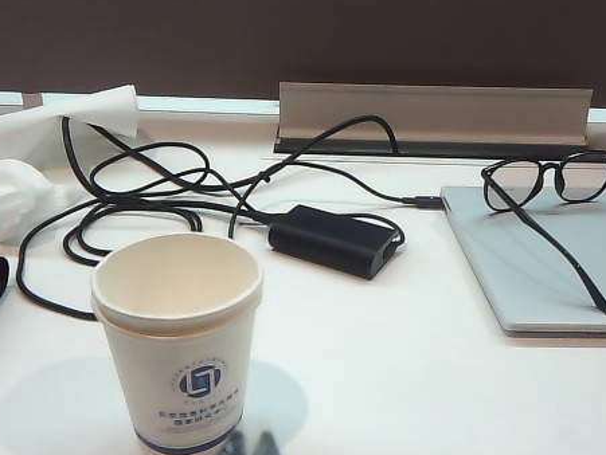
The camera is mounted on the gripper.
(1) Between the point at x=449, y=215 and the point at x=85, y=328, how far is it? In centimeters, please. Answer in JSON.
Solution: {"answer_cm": 30.4}
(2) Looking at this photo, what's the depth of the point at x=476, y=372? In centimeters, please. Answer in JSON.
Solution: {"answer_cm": 36.0}
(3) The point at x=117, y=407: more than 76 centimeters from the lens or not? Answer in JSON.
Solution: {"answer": false}
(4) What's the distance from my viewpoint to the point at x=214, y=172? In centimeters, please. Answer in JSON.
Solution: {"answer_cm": 57.7}
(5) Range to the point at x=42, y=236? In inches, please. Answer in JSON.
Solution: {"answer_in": 19.5}
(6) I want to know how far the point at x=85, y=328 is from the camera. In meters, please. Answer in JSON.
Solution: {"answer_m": 0.391}
